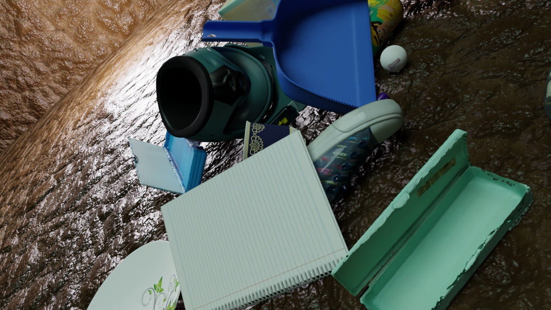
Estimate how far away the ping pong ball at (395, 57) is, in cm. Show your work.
Opposite edges: (393, 45), (393, 72)
Real size ≈ 4.3 cm
Apparent size = 72 - 45 = 27 px
Focal length ≈ 390 px
Distance from the camera = focal length · real size / apparent size = 390 · 4.3 / 27 = 62.1 cm
